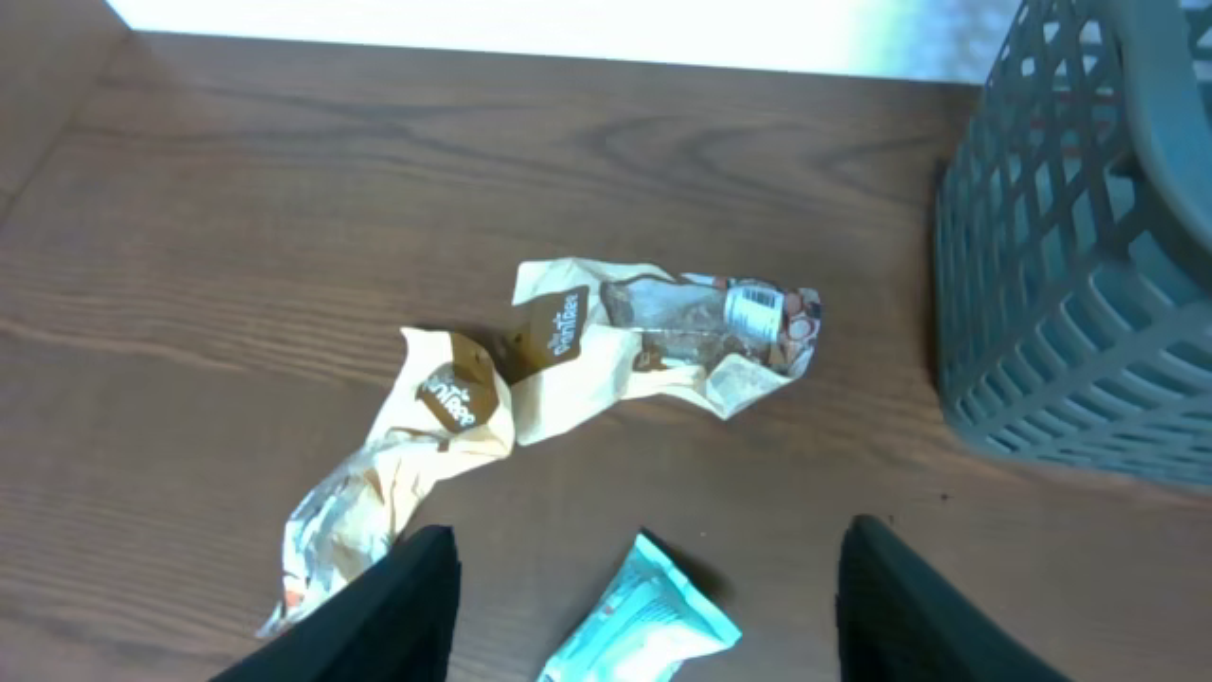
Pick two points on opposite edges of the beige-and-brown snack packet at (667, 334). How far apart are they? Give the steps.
Real size ≈ 22.5 cm
Opposite edges: (503, 356), (818, 314)
Apparent size = √((818 - 503)² + (356 - 314)²) = 318 px
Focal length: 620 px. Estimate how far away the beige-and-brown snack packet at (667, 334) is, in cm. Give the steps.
Distance = focal length · real size / apparent size = 620 · 22.5 / 318 = 43.9 cm
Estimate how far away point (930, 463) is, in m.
0.408
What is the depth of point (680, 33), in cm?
54.3
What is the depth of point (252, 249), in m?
0.516
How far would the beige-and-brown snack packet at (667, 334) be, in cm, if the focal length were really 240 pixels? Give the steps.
Distance = focal length · real size / apparent size = 240 · 22.5 / 318 = 17.0 cm
